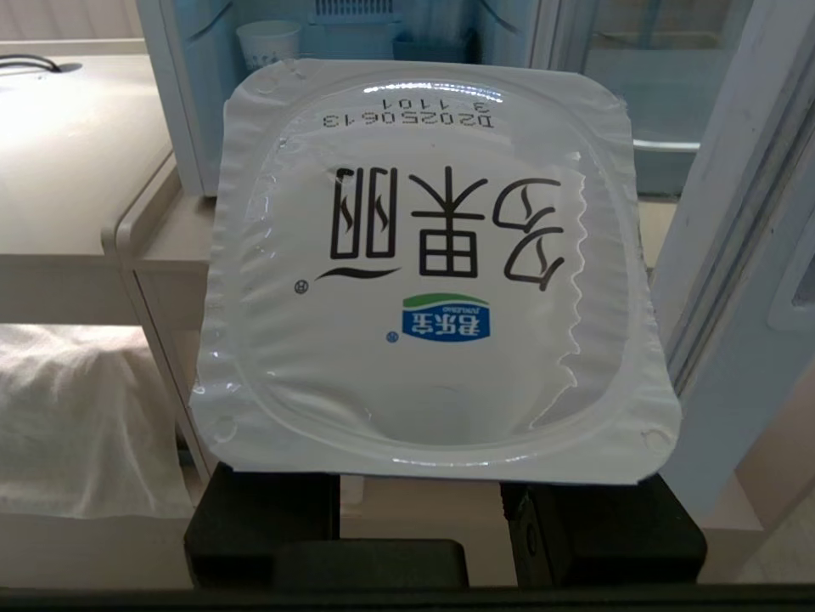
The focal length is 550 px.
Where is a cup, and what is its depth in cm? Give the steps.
Pixel: (269, 36)
Edge pixels: (242, 49), (298, 33)
Apparent span = √((298 − 242)² + (49 − 33)²) = 58 px
Actual span ≈ 6.6 cm
Distance from the camera = focal length × actual span / apparent span = 550 × 6.6 / 58 = 62.6 cm
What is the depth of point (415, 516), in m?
0.855
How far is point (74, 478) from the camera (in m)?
0.891
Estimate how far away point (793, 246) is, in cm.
17.6
